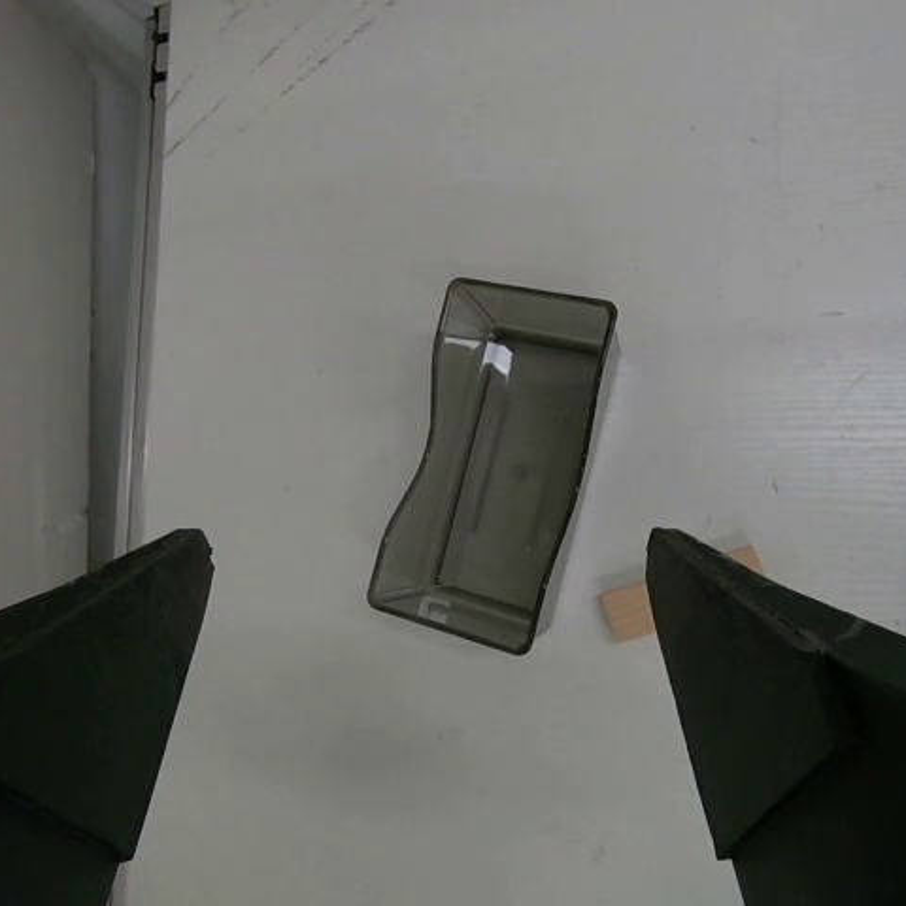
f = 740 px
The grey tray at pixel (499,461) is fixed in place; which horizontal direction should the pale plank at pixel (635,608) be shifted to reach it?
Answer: Left
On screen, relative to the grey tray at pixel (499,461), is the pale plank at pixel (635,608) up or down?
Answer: Down
